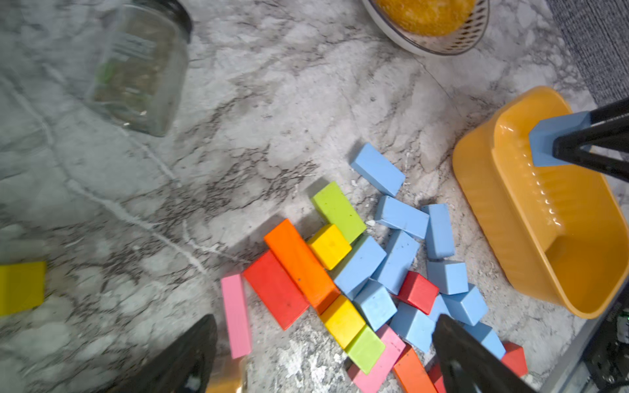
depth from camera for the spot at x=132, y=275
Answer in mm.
180mm or so.
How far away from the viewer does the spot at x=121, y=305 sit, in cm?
It's 17.6cm away.
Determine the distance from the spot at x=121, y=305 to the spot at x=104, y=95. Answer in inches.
About 5.9in apart.
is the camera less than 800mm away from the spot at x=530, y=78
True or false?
True.
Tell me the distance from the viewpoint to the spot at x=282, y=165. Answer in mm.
The depth is 227mm.
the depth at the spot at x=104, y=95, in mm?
158mm or so.
